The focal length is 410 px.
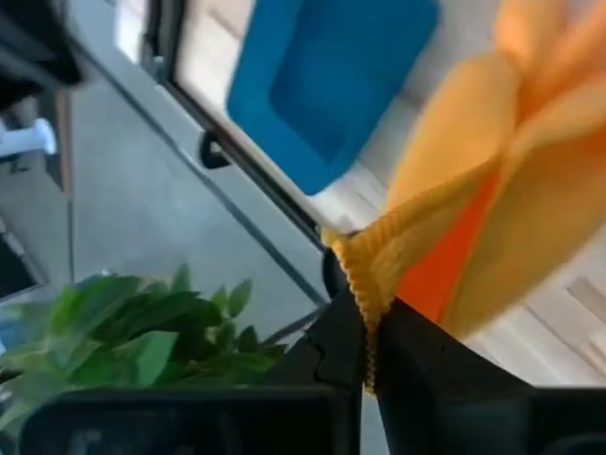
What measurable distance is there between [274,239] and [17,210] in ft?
14.12

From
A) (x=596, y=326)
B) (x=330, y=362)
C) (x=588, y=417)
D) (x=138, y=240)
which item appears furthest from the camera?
(x=138, y=240)

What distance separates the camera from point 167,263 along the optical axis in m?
2.94

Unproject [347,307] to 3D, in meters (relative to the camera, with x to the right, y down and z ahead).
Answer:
(0.010, 0.018, 0.089)

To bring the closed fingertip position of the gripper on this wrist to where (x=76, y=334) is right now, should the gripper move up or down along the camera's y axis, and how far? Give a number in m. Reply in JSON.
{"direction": "down", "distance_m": 0.041}

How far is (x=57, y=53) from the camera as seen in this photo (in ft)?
0.49

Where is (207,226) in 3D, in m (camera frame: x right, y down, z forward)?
(-0.550, -0.002, 2.419)

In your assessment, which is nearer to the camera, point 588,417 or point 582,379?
point 588,417

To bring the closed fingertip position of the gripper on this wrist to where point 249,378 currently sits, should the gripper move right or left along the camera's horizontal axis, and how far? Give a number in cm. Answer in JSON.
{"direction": "left", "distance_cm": 4.7}

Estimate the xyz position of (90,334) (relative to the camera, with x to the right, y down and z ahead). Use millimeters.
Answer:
(-120, 60, 236)

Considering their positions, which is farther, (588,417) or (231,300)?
(231,300)

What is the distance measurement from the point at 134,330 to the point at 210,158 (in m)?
0.49

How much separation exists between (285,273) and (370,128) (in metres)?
1.66

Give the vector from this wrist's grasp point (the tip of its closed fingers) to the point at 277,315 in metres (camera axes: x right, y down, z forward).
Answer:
(-0.157, 0.468, 2.169)

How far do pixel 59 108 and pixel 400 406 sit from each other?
3.76 metres

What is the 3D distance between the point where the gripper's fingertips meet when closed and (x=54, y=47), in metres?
0.14

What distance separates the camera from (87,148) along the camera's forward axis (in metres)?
3.14

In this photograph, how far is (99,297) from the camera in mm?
244

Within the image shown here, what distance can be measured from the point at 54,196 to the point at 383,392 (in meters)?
4.52

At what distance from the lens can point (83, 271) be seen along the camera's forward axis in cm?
419.1

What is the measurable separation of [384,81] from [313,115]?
116 mm

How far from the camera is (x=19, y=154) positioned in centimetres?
373.1

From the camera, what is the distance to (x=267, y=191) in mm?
638

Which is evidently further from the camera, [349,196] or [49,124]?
[49,124]

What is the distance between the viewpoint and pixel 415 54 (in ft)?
1.38

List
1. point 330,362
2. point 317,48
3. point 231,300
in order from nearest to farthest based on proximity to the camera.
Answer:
point 330,362, point 231,300, point 317,48

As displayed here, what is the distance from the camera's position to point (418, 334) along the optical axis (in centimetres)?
7.4
